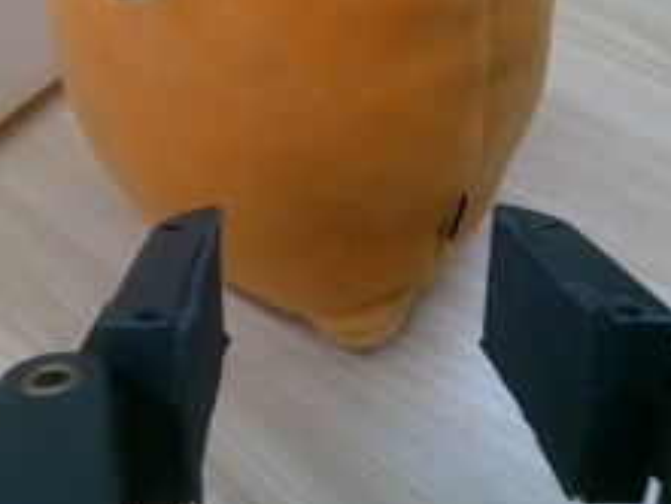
Check whether the spot at pixel (523, 378) lies at a greater depth than the spot at pixel (40, 332).
Nope.
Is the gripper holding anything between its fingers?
No, the fingers are open and nothing is clamped between them.
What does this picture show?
A close-up from a gripper camera shows a rounded orange plush object on a pale wood-grain surface, with two dark gripper fingers in the foreground.
Is the orange plush toy near (296, 59) more than 16 cm from where the picture was taken?
Nope.
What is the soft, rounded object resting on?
A pale wood-grain surface
Is the spot at pixel (563, 56) nearer to the point the photo was taken from than the spot at pixel (177, 62)?
Nope.
